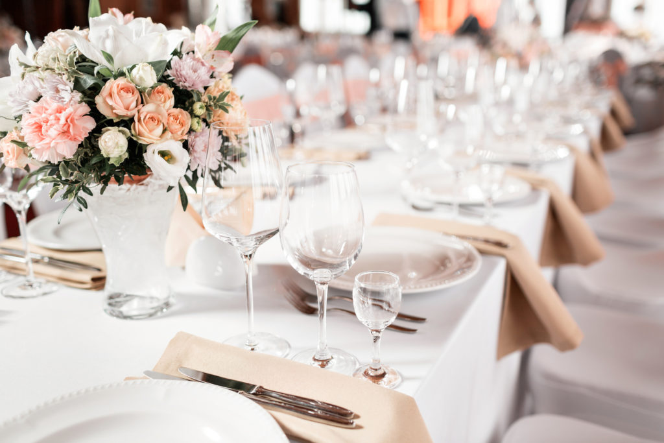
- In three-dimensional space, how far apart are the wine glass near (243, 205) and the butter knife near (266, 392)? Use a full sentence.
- The 3D distance between the wine glass near (243, 205) and the butter knife near (266, 392) comes to 7.8 inches.
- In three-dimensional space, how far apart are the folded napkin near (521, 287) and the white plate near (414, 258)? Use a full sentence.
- The 3D distance between the folded napkin near (521, 287) and the white plate near (414, 258) comes to 6.3 inches.
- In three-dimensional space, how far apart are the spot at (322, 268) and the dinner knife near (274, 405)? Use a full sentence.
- The 3D distance between the spot at (322, 268) and the dinner knife near (274, 405) comes to 5.8 inches.
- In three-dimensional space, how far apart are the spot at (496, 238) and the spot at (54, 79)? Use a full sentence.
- The 3D distance between the spot at (496, 238) and the spot at (54, 79) comes to 24.5 inches.
